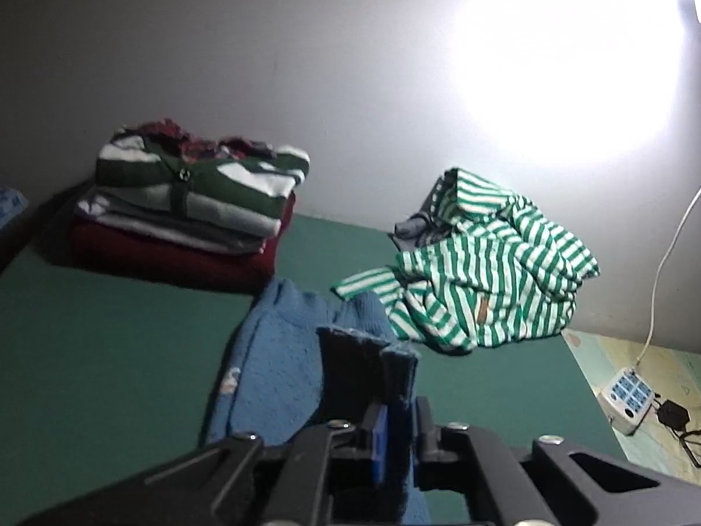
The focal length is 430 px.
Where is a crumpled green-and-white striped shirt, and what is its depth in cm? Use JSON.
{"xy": [489, 276], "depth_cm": 58.2}
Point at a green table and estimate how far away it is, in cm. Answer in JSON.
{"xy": [80, 356], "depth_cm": 31.0}
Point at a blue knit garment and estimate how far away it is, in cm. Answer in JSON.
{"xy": [281, 356], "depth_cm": 38.8}
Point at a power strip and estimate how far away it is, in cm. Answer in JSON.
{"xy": [628, 397], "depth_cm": 73.0}
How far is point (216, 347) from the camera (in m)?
0.39
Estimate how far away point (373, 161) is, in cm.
63.0
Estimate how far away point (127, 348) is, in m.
0.34
